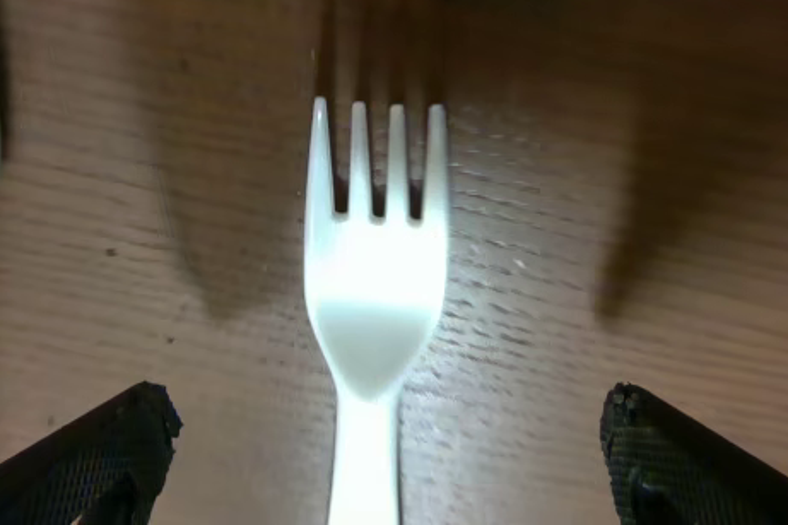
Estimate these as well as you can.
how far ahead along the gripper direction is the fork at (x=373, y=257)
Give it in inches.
0.4in.
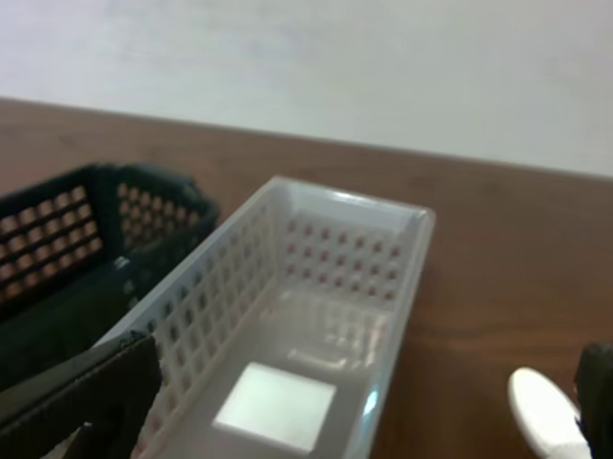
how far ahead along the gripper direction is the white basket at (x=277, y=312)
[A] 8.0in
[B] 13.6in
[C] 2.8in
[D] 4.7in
[A]
